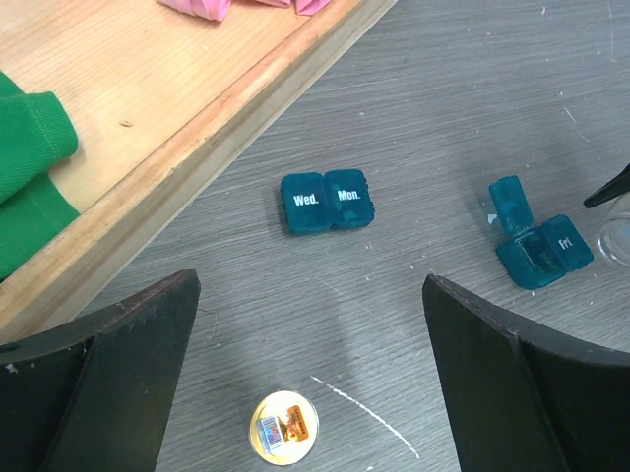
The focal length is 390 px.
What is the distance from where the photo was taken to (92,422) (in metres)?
0.08

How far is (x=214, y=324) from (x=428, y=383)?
0.459ft

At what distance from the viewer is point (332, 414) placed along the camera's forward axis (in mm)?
227

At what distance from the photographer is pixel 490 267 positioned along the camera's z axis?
283 mm

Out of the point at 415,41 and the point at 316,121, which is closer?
the point at 316,121

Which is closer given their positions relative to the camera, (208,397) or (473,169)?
(208,397)

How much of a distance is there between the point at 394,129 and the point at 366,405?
0.21 meters

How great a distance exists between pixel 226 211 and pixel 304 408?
0.13 meters

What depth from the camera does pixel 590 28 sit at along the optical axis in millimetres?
412

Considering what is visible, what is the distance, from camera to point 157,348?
11.2 centimetres

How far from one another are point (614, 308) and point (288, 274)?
0.822 ft

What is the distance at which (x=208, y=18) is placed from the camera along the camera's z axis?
30.0 cm

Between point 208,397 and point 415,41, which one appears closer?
point 208,397

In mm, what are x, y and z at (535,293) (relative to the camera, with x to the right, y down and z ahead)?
(163, 41, 282)

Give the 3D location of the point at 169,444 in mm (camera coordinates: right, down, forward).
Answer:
(-79, 112, 207)

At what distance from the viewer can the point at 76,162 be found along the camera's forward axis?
0.25 m

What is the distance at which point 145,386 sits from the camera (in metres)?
0.10

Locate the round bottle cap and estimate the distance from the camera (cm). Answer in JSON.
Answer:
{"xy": [283, 427], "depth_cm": 20.6}
